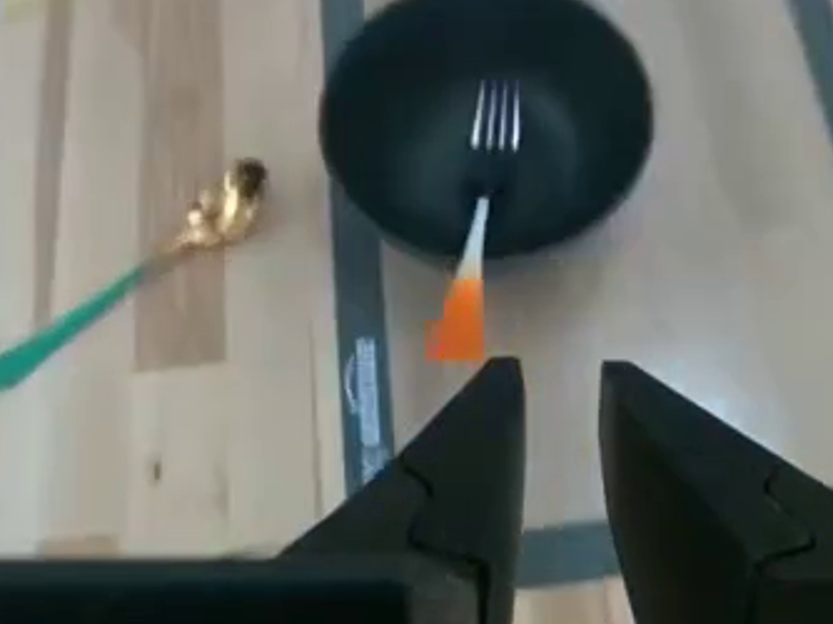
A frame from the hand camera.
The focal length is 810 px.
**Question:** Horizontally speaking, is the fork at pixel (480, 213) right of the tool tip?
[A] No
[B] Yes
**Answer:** [A] No

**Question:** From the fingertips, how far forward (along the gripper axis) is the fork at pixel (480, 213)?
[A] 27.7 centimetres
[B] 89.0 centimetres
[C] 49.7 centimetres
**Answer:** [A] 27.7 centimetres

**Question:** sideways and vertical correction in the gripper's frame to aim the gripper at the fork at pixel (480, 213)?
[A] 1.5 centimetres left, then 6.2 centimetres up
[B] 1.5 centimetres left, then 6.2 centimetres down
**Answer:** [B] 1.5 centimetres left, then 6.2 centimetres down

